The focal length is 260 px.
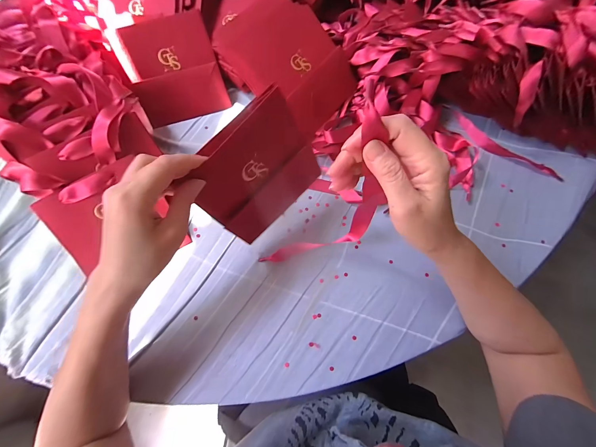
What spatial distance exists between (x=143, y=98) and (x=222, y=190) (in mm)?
276

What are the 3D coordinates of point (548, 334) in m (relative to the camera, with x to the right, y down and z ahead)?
(0.261, 0.116, 0.266)

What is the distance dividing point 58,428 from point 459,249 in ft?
1.294

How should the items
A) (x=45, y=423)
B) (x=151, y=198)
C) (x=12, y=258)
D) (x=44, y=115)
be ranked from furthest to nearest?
(x=12, y=258)
(x=44, y=115)
(x=45, y=423)
(x=151, y=198)

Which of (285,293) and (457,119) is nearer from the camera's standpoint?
(285,293)

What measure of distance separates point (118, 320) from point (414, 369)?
4.063 ft

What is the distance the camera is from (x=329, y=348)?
31.4 centimetres

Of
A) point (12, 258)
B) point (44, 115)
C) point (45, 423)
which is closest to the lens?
point (45, 423)

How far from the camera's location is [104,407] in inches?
9.76

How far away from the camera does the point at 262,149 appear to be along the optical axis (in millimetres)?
270

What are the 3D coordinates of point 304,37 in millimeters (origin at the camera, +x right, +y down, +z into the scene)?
(9, -281, 386)

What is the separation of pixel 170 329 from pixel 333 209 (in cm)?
27.2

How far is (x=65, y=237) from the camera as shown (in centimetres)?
33.7

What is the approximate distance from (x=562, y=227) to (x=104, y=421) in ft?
1.974

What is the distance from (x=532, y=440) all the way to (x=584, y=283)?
1471mm

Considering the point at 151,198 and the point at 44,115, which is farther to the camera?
the point at 44,115

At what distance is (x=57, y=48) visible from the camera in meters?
0.322

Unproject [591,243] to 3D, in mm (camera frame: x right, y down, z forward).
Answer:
(1324, 92, 1151)

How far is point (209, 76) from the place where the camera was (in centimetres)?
41.8

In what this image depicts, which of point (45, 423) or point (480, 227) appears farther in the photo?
point (480, 227)

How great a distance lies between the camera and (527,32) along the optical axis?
331mm

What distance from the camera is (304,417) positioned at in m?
0.274

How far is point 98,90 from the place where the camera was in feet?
1.021
